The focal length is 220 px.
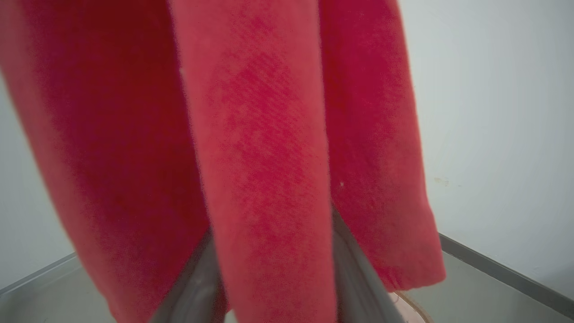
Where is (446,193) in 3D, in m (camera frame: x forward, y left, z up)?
(0.554, -0.401, -0.036)

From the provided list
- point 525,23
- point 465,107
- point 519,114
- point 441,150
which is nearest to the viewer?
point 525,23

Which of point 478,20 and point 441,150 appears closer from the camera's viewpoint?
point 478,20

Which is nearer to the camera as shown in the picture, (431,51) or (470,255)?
(431,51)

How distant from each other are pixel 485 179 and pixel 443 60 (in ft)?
0.892

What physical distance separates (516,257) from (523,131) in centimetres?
29.5

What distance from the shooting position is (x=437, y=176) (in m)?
0.555

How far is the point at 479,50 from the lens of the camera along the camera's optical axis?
394 mm

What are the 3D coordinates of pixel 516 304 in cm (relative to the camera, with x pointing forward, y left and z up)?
(48.5, -53.5, -29.5)

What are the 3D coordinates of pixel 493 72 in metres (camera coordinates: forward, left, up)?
(0.392, -0.378, 0.198)

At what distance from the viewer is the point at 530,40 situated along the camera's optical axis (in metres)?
0.334

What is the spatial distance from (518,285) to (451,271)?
0.451 feet

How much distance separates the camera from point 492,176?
1.506 ft

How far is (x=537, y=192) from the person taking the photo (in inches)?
15.99

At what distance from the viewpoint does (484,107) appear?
16.66 inches

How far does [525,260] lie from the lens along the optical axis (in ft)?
1.532

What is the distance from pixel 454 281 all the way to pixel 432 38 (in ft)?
1.915

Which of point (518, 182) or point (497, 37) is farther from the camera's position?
point (518, 182)

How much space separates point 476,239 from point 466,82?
37.7 centimetres

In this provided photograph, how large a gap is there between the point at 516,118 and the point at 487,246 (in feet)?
1.028

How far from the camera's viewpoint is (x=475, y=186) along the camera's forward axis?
0.494 m

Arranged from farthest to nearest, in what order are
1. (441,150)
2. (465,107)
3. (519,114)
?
(441,150) > (465,107) > (519,114)

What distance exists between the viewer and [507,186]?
1.457 feet
